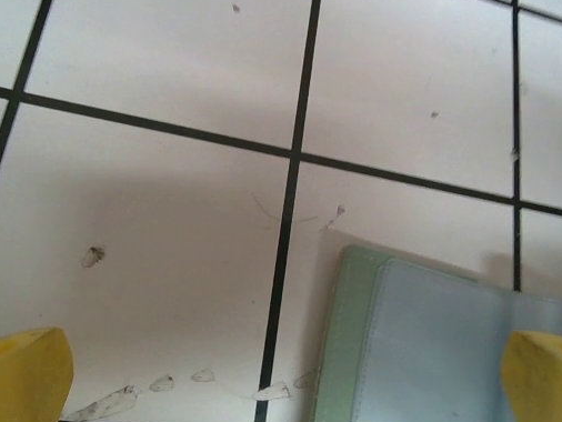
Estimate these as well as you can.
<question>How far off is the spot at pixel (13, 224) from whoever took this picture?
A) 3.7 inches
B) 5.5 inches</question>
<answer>B</answer>
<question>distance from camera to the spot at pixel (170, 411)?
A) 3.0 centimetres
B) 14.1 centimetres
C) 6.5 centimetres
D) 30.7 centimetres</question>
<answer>B</answer>
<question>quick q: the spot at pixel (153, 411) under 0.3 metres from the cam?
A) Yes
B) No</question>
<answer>A</answer>
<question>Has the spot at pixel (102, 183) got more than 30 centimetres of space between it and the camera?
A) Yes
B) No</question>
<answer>B</answer>
